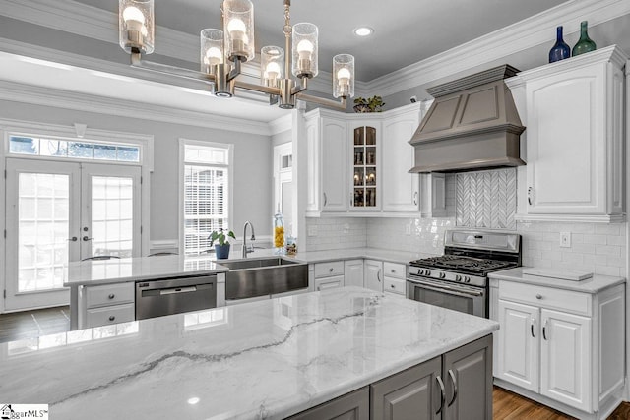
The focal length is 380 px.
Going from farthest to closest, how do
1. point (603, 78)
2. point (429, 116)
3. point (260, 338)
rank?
point (429, 116)
point (603, 78)
point (260, 338)

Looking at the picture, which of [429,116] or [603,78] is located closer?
[603,78]

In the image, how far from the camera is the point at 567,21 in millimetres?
3037

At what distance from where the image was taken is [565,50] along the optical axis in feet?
9.27

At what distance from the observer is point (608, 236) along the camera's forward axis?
280cm

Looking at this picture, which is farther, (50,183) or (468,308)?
(50,183)

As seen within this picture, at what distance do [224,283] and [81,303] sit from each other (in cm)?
100

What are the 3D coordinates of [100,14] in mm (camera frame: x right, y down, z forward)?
(-1749, -1601, 3094)

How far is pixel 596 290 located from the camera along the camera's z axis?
2.37m

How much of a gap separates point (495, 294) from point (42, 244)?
5.68 m

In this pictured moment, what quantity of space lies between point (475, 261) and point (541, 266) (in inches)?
19.9

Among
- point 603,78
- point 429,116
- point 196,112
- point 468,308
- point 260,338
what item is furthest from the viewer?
point 196,112

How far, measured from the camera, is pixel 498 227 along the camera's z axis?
3.48 meters

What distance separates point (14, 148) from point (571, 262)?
6.51 meters

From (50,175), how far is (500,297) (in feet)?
18.9

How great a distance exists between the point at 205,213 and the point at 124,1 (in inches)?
200

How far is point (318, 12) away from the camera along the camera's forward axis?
3.20 m

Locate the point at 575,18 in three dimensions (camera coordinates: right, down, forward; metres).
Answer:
(2.06, -1.52, 2.99)

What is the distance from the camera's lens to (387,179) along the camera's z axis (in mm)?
4195

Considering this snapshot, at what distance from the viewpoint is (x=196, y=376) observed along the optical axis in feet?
3.42

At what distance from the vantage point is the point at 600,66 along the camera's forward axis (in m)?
2.54

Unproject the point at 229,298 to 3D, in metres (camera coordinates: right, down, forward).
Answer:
(-0.70, 0.73, 3.12)

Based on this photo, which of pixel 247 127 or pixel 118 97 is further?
pixel 247 127
